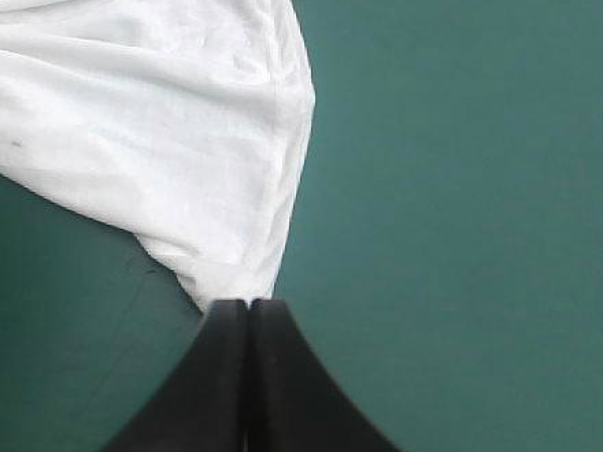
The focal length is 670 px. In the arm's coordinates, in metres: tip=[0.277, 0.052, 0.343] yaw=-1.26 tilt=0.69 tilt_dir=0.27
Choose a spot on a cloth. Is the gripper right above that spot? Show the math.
Cloth: pixel (118, 80)
Where the gripper would land: (217, 382)
Gap right in the image ≈ -0.067 m
Gap up in the image ≈ 0.177 m
Image right, in the arm's axes = (cos(yaw), sin(yaw)) = (cos(-1.26), sin(-1.26)) = (0.306, -0.952)
Image up, in the arm's axes = (-sin(yaw), cos(yaw)) = (0.952, 0.306)
Move = gap right × image right + gap up × image up = -0.067 × (0.306, -0.952) + 0.177 × (0.952, 0.306) = (0.148, 0.118) m
Goal = tip + move = (0.277, 0.052) + (0.148, 0.118) = (0.425, 0.170) m
Distance to move = √(0.148² + 0.118²) = 0.189 m
Lined up (within 0.02 m)? 0.189 ≥ 0.02, so no
